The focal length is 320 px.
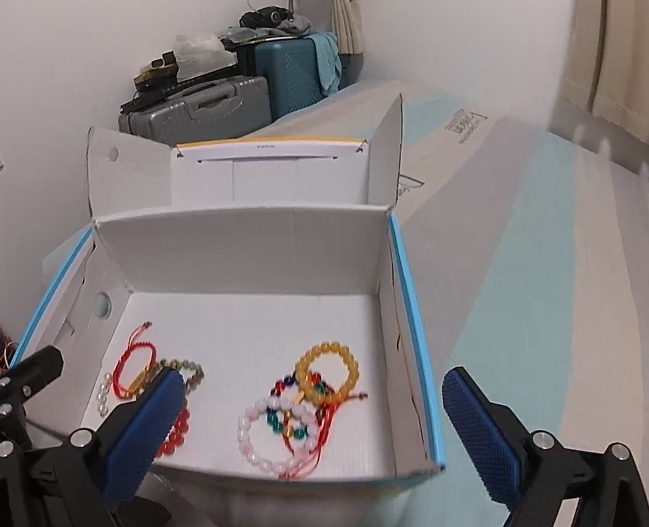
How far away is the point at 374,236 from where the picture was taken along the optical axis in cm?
31.6

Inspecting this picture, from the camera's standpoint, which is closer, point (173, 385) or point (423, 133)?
point (173, 385)

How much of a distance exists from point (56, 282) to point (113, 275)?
10.3 centimetres

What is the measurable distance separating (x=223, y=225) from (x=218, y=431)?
20.0cm

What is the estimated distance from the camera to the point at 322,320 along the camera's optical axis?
1.140 feet

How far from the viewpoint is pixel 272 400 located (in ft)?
0.868

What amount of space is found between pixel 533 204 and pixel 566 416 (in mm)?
473

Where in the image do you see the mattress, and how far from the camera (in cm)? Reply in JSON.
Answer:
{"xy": [569, 308], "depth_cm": 35.3}

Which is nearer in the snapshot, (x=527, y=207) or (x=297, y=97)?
(x=527, y=207)

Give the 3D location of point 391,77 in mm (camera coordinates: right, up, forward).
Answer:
(284, 785, 1168)

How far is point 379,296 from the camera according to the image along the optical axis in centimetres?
35.8

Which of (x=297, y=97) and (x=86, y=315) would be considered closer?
(x=86, y=315)

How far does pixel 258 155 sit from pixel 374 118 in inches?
20.76

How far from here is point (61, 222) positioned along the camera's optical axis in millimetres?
743

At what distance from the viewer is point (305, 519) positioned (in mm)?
200

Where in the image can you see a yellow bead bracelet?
(329, 368)

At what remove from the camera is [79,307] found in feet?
0.891

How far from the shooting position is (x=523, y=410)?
0.835 feet

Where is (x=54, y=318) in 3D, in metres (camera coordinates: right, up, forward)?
(-0.264, -0.049, 0.227)
